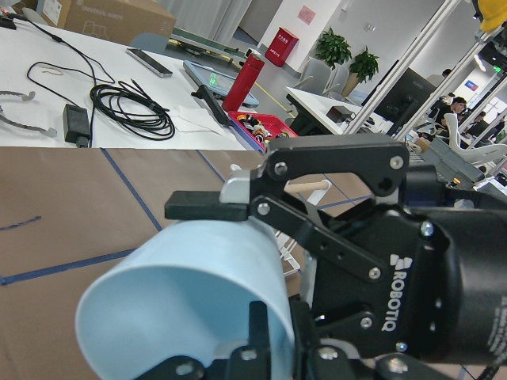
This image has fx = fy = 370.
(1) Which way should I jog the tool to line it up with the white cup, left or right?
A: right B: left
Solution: B
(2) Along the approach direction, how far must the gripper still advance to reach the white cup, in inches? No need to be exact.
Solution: 1 inch
